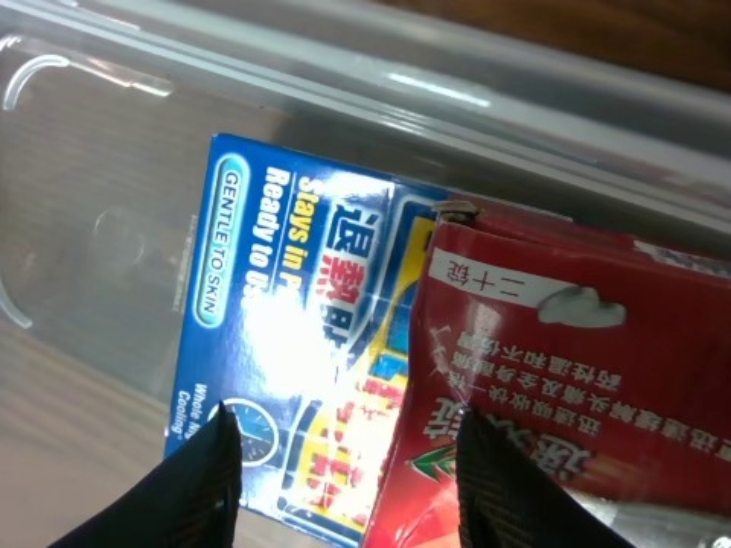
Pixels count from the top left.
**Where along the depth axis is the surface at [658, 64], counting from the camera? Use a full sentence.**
Looking through the camera, the surface at [658, 64] is about 0.12 m away.

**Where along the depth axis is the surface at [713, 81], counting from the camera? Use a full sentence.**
Looking through the camera, the surface at [713, 81] is about 0.12 m away.

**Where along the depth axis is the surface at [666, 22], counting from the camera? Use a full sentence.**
Looking through the camera, the surface at [666, 22] is about 0.12 m away.

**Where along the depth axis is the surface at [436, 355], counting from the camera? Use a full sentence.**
Looking through the camera, the surface at [436, 355] is about 0.10 m away.

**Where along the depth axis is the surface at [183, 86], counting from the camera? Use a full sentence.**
Looking through the camera, the surface at [183, 86] is about 0.15 m away.

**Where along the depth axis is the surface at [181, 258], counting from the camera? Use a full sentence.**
Looking through the camera, the surface at [181, 258] is about 0.16 m away.

